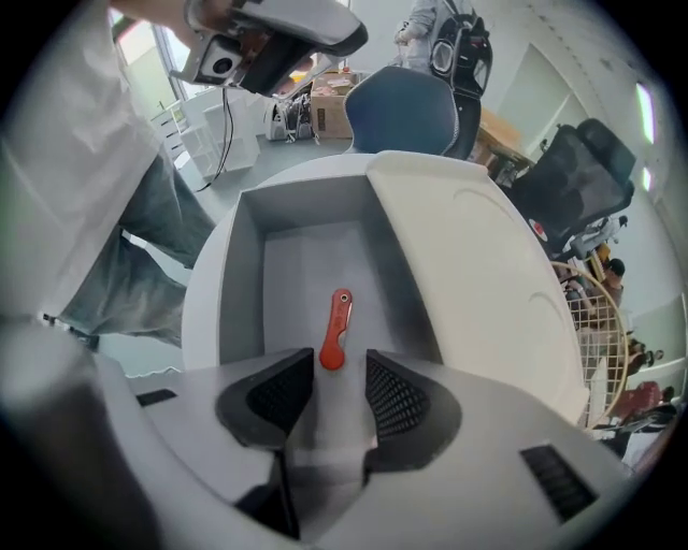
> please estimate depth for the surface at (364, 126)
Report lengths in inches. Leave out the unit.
21.3
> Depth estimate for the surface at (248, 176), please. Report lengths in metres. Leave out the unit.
1.166
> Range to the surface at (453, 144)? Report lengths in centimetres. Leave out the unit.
44.6
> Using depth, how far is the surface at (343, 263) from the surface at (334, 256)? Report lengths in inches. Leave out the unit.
0.4
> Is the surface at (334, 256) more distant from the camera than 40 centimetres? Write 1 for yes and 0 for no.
0
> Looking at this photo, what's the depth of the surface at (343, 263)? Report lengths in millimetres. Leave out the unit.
148
